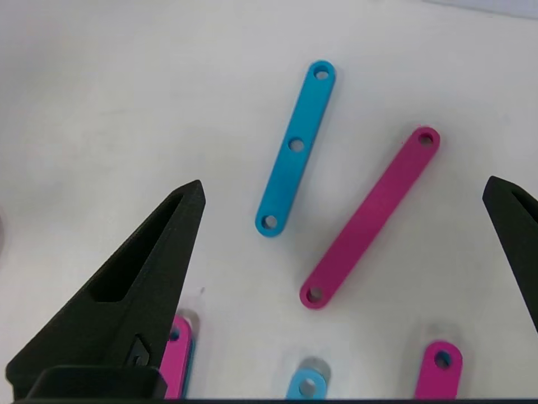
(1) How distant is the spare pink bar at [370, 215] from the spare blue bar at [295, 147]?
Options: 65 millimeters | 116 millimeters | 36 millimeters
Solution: 65 millimeters
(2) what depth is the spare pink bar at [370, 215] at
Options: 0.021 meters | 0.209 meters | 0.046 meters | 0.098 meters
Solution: 0.209 meters
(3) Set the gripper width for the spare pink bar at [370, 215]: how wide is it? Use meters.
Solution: 0.017 meters
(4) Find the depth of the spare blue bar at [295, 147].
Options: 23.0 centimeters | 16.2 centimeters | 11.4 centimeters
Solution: 23.0 centimeters
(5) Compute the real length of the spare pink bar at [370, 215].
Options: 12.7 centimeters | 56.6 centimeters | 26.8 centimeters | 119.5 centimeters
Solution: 12.7 centimeters
